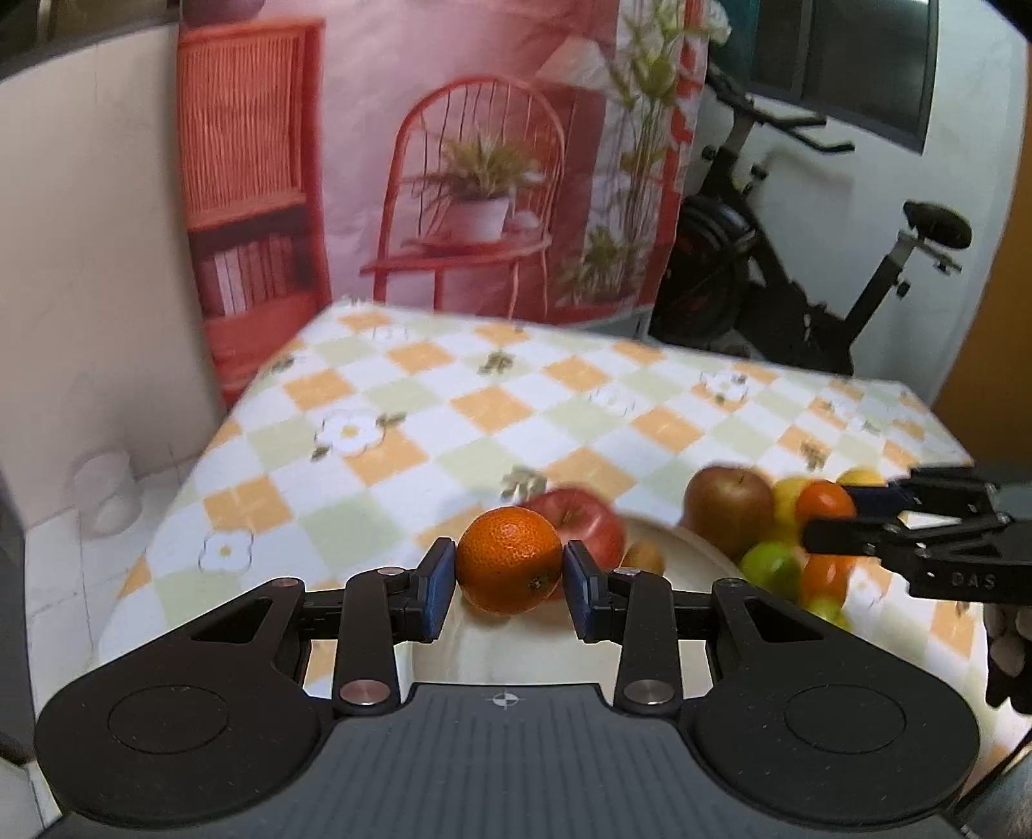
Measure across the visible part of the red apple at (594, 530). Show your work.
Physical size: about 5.5 cm
Endpoints: (547, 491), (624, 555)
Apparent size = sqrt((624 - 547)^2 + (555 - 491)^2) = 100 px
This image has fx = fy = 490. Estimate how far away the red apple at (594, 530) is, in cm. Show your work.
Distance = focal length * physical size / apparent size = 490 * 5.5 / 100 = 26.9 cm
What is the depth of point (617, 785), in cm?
4.3
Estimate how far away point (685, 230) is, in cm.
134.0
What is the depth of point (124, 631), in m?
0.207
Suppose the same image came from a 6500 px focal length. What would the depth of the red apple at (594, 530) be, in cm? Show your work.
Distance = focal length * physical size / apparent size = 6500 * 5.5 / 100 = 357.5 cm
